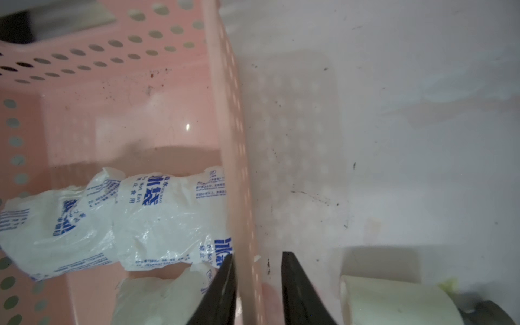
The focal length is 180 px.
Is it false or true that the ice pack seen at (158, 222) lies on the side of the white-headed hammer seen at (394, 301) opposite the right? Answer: true
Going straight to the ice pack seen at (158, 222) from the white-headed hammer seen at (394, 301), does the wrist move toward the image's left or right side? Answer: left
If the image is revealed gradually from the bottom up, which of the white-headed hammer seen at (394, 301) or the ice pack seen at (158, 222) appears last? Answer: the ice pack
